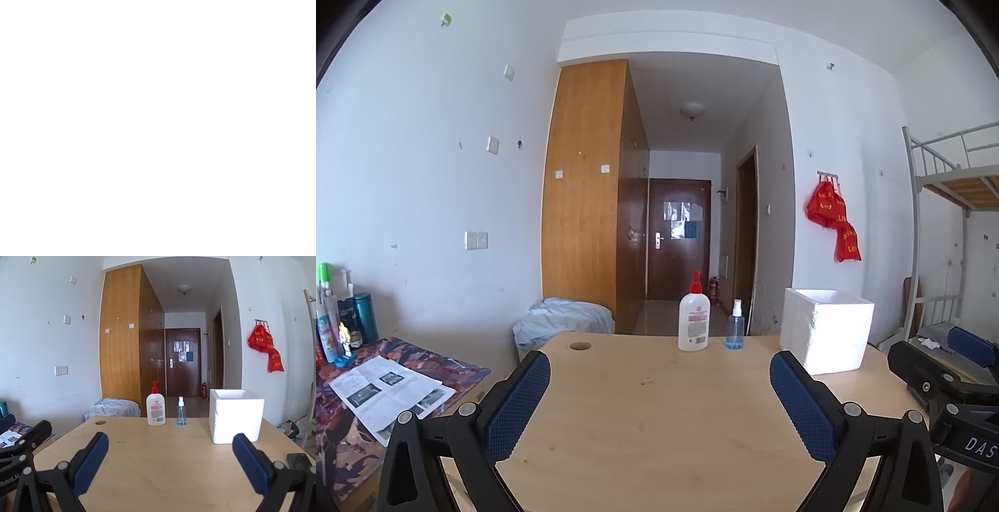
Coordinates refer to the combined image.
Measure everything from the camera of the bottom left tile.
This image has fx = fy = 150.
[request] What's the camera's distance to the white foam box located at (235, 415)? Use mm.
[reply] Depth: 419 millimetres.
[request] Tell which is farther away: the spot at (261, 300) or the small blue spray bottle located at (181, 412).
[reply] The spot at (261, 300) lies farther out.
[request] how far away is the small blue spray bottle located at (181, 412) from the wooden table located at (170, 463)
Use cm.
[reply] Roughly 29.1 centimetres.
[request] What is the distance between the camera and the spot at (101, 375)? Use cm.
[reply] The depth is 199.0 centimetres.
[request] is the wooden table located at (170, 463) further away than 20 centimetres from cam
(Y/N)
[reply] Y
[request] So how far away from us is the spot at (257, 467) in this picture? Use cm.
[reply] The spot at (257, 467) sits about 6.2 centimetres away.
